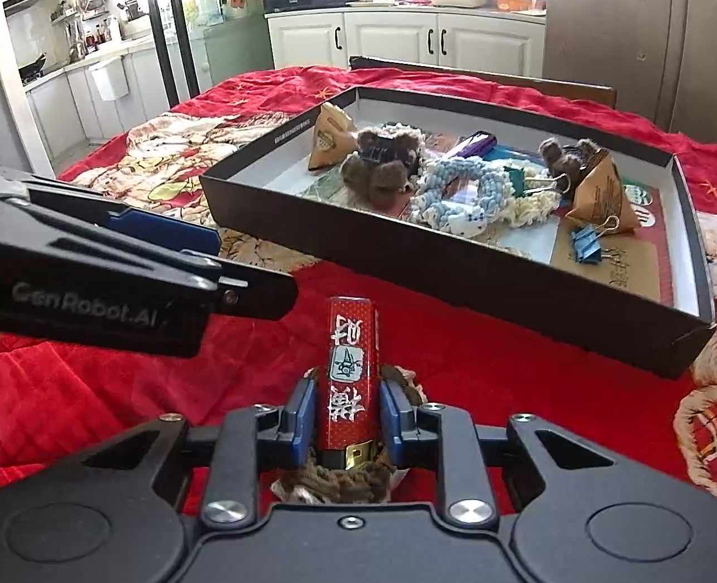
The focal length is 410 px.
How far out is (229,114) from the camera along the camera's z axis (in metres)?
0.483

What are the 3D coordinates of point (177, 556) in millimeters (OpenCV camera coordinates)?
(-24, 35, 43)

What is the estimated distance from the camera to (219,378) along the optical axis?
19.0 centimetres

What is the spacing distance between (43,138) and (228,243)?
3639mm

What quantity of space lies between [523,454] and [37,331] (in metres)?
0.105

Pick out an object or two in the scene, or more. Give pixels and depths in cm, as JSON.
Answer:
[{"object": "black box", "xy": [464, 273], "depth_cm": 19.8}, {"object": "red blanket", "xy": [73, 413], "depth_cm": 17.2}, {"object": "red lighter", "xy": [350, 373], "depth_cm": 13.4}]

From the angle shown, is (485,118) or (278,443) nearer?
(278,443)

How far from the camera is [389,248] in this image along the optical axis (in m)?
0.215

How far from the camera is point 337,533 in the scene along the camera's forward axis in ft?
0.173

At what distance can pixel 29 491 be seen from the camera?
0.047 meters

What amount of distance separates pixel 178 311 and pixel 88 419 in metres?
0.130

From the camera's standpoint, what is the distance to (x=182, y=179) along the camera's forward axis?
0.351 m

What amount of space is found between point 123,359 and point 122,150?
34.8 cm

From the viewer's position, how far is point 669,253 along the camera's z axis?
221 mm

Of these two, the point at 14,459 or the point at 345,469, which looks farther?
the point at 14,459

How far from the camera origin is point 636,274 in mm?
211

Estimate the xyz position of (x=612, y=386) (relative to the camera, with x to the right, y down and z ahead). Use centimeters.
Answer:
(11.9, 4.5, 16.7)

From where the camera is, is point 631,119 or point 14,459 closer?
point 14,459
